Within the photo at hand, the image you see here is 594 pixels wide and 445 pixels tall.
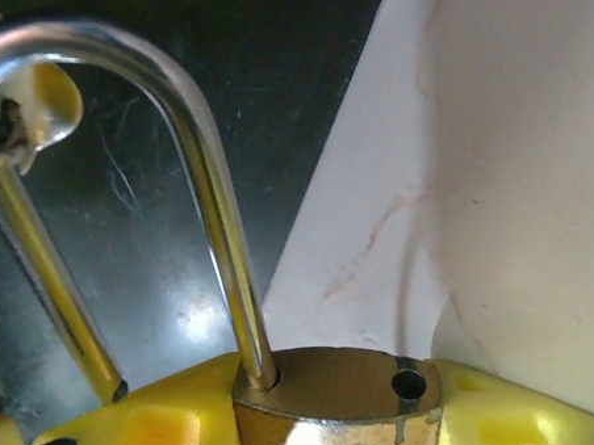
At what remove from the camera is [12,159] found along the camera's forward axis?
65 millimetres

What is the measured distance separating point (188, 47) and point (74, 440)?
5.7 cm

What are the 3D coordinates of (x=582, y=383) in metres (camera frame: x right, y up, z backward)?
(0.038, -0.022, -0.067)

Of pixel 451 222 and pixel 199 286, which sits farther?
pixel 199 286

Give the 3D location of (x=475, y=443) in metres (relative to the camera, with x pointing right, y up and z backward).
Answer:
(0.023, -0.029, -0.066)

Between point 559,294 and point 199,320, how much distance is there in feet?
0.27

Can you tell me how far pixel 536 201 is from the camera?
0.07 m

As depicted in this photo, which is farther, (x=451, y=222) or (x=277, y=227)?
(x=277, y=227)

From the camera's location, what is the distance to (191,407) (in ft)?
0.25

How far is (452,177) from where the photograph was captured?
0.245 feet

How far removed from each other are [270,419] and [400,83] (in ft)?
0.17

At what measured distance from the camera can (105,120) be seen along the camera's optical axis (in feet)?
0.28

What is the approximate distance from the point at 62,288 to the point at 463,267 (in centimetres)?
5.8

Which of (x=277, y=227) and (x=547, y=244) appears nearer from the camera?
(x=547, y=244)

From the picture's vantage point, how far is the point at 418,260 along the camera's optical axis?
8.6 cm

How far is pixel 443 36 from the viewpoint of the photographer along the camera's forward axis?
0.225ft

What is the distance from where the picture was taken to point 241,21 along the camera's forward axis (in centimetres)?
7.9

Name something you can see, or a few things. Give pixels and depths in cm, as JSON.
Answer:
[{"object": "brass padlock", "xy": [338, 424], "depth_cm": 7.3}]
